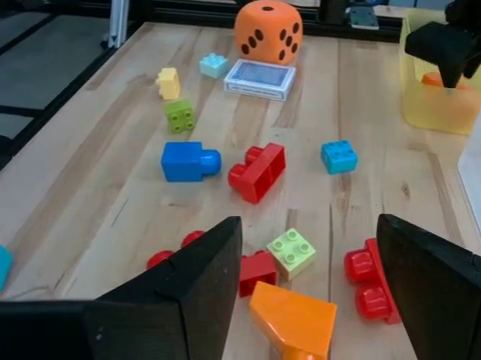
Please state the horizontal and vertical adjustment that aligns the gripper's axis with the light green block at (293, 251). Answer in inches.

Aligning the claw with the light green block at (293, 251) in the end effector's frame takes 0.2 inches left and 4.1 inches down.

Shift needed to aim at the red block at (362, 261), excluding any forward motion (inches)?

Needs 2.1 inches right and 4.1 inches down to point at the red block at (362, 261).

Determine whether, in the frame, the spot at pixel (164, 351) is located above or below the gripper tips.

In the frame, the spot at pixel (164, 351) is below the gripper tips.

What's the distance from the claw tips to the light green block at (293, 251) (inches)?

Estimated at 7.1 inches.

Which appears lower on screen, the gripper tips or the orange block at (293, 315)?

The orange block at (293, 315) is lower in the picture.

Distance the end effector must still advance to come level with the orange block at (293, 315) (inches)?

About 3.5 inches.

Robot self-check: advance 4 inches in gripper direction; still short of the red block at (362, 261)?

yep

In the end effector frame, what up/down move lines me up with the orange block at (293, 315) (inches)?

Jog 4.7 inches down.

